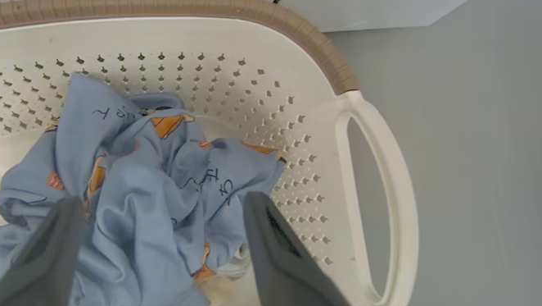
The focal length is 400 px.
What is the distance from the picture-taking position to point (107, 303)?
0.179 meters

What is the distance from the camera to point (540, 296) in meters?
0.383

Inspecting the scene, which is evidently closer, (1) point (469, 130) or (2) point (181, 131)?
(2) point (181, 131)

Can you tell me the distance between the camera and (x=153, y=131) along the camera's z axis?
8.60 inches

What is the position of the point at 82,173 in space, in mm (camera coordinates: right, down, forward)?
(-93, 11, 190)

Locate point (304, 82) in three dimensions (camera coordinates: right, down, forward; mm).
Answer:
(17, -37, 221)

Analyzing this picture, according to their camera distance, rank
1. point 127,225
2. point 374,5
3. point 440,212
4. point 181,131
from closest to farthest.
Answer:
1. point 127,225
2. point 181,131
3. point 374,5
4. point 440,212

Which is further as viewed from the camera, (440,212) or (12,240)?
(440,212)

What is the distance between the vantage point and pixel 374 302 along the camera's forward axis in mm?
206

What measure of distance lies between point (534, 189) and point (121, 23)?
1.204 ft

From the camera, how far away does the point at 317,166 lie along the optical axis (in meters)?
0.236

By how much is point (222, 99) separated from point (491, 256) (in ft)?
0.852

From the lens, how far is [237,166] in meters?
0.231

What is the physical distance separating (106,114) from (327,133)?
120mm

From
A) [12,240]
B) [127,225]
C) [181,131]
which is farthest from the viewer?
[181,131]

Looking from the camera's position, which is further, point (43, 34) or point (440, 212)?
point (440, 212)

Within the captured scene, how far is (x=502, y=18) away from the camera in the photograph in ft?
1.338

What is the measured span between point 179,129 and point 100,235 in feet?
0.302

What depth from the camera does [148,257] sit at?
0.175 m

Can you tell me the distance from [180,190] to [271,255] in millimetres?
115

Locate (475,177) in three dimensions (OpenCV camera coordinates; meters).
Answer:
(0.166, 0.020, 0.380)

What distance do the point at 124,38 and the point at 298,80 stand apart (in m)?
0.095

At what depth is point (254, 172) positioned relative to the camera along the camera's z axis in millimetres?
237
